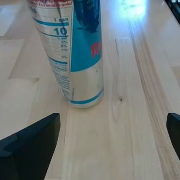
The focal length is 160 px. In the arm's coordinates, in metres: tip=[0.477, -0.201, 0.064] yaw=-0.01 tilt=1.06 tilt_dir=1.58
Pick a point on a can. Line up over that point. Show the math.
Can: at (76, 55)
Going straight down, the gripper lands at: (109, 155)
Gap right in the image ≈ -0.028 m
Gap up in the image ≈ 0.054 m
Image right, in the arm's axes = (cos(yaw), sin(yaw)) = (cos(-0.01), sin(-0.01)) = (1.000, -0.010)
Image up, in the arm's axes = (-sin(yaw), cos(yaw)) = (0.010, 1.000)
Move = gap right * image right + gap up * image up = -0.028 * (1.000, -0.010) + 0.054 * (0.010, 1.000) = (-0.027, 0.054) m
New position = tip + move = (0.477, -0.201) + (-0.027, 0.054) = (0.450, -0.147) m
Length of the move = sqrt((-0.027)^2 + 0.054^2) = 0.060 m
Lined up already (within 0.02 m)? 0.060 >= 0.02, so no
